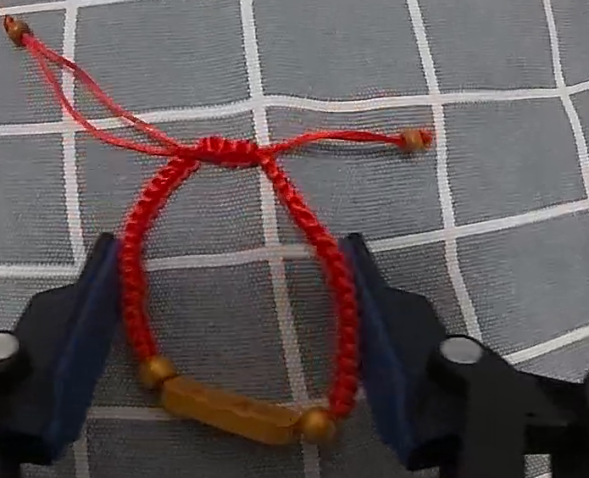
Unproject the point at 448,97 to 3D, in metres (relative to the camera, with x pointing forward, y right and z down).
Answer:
(0.135, 0.043, -0.037)

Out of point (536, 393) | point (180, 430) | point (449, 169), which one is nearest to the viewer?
point (536, 393)

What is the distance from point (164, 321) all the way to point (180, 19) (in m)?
0.08

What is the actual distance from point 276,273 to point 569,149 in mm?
92

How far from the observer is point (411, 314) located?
0.317ft

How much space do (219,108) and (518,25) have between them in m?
0.10

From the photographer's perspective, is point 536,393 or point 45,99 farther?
point 45,99

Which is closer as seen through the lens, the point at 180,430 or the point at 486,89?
the point at 180,430

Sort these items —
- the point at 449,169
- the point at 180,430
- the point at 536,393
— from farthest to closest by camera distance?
the point at 449,169, the point at 180,430, the point at 536,393

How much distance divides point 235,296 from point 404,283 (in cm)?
4.0

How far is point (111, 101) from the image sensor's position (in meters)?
0.12

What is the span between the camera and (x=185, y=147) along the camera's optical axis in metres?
0.12

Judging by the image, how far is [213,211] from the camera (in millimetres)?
121

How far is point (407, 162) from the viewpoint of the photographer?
130mm

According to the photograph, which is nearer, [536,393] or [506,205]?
[536,393]

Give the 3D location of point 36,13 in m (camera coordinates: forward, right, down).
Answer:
(0.124, -0.073, -0.061)

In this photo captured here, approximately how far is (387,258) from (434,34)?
0.217 ft

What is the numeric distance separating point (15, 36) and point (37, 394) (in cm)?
10.0

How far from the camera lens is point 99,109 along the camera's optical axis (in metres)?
0.12

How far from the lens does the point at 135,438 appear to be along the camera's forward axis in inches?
4.23

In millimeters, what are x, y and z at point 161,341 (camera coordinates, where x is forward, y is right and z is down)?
(114, -29, 24)

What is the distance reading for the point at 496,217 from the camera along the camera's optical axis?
5.13 inches

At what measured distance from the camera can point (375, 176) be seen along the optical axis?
0.420 feet
